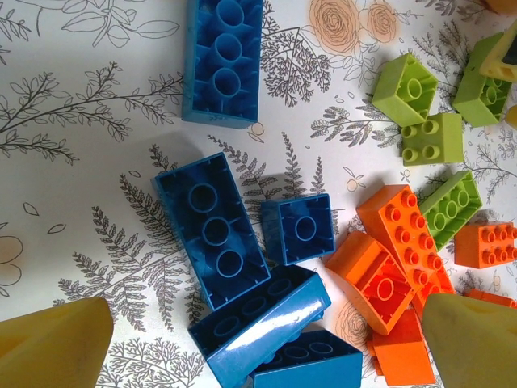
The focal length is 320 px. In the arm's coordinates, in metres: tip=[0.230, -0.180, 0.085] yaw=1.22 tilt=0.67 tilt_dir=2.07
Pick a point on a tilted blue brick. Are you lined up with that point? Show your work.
Tilted blue brick: at (258, 320)
Spot straight below the gripper: (208, 274)
Error right in the picture ≈ 0.018 m
Error up in the picture ≈ -0.019 m
Picture right, in the arm's axes = (cos(yaw), sin(yaw)) = (cos(1.22), sin(1.22)) = (0.344, 0.939)
Picture up, in the arm's axes = (-sin(yaw), cos(yaw)) = (-0.939, 0.344)
Move = error right × picture right + error up × picture up = 0.018 × (0.344, 0.939) + (-0.019) × (-0.939, 0.344) = (0.024, 0.010) m
Goal = tip + move = (0.230, -0.180) + (0.024, 0.010) = (0.254, -0.170) m
Distance to move = √(0.024² + 0.010²) = 0.026 m
Lined up (within 0.02 m)? 0.026 ≥ 0.02, so no
